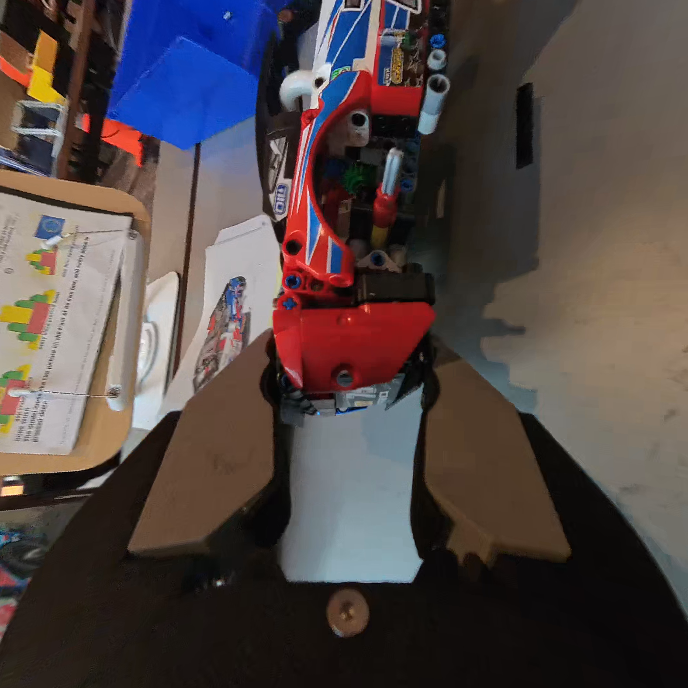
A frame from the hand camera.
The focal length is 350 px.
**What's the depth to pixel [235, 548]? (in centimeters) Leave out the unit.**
6.4

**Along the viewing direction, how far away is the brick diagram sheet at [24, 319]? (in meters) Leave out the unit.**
0.384

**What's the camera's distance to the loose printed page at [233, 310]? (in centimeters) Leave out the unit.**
38.1

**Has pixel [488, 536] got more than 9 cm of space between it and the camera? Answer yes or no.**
no

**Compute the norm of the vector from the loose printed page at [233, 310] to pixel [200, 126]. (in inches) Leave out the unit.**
11.3

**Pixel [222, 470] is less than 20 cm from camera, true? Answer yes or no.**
yes

